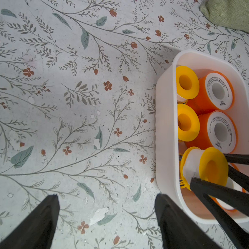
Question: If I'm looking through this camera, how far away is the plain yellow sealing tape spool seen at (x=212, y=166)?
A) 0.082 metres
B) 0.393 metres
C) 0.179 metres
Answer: C

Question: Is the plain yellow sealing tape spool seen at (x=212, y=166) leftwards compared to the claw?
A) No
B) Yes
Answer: A

